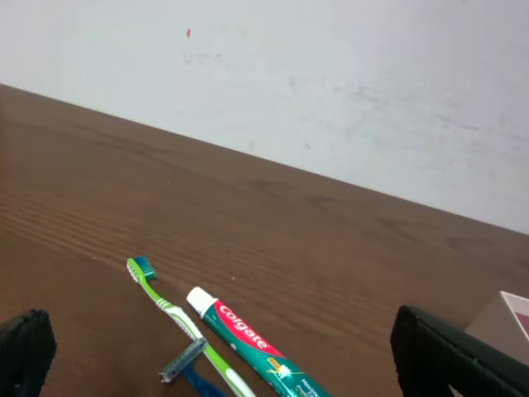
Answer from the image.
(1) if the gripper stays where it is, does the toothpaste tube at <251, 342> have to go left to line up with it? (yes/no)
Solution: yes
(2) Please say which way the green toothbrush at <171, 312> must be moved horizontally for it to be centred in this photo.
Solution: right
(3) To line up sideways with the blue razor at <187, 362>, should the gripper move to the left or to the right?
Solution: left
